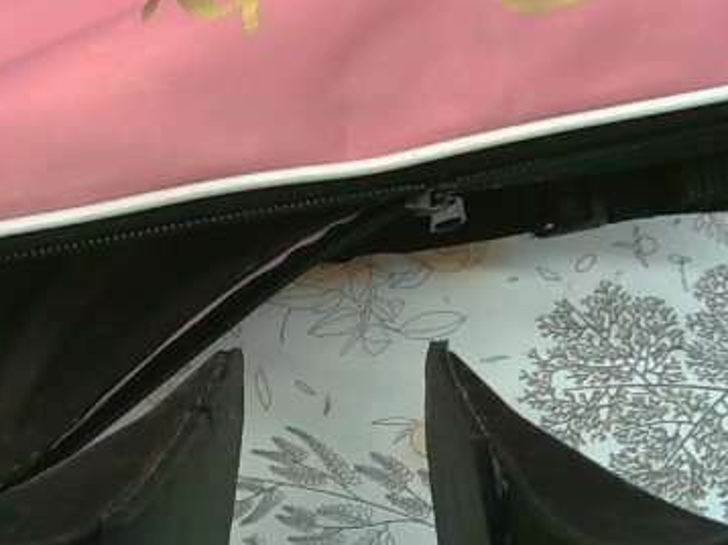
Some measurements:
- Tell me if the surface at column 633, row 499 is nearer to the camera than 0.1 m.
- Yes.
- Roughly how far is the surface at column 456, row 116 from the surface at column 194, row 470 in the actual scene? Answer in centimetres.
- 8.9 cm
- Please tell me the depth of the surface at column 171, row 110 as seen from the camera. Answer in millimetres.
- Depth: 153 mm.
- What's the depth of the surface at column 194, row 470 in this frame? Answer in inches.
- About 3.9 in.
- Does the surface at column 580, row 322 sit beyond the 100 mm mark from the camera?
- Yes.
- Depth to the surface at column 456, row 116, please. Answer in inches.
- Maybe 6.2 in.
